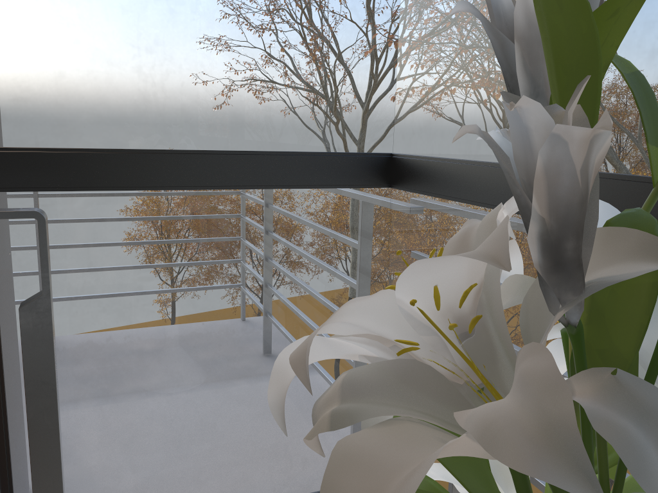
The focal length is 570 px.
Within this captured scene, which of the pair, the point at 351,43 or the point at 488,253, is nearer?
the point at 488,253

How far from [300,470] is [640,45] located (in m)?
5.00

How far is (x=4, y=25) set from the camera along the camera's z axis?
125 inches

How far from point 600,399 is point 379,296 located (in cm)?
13

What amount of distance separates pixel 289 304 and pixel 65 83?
4.20 meters

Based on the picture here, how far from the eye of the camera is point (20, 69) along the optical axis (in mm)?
3258

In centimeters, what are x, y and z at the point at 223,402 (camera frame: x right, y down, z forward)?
(-116, 177, 623)

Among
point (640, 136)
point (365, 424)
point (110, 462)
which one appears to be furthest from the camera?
point (640, 136)

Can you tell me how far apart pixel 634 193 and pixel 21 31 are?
136 inches

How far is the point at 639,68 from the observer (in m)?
2.88

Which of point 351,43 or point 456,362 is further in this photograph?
point 351,43

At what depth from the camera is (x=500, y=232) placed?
10.7 inches

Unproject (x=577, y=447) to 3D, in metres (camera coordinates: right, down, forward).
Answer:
(0.09, 0.07, 0.20)

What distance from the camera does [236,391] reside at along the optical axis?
6532mm

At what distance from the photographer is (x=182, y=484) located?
5.53 meters

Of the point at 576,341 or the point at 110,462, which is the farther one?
the point at 110,462

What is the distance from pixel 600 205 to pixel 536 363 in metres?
0.26

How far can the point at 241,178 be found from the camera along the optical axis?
139 centimetres

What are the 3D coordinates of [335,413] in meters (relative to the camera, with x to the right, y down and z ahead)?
(0.00, 0.09, 0.31)

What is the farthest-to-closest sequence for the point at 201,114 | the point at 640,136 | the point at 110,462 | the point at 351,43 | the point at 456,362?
the point at 640,136, the point at 110,462, the point at 351,43, the point at 201,114, the point at 456,362

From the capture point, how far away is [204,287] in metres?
7.13

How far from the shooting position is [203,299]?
3.73 m

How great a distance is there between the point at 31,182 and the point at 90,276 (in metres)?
2.36
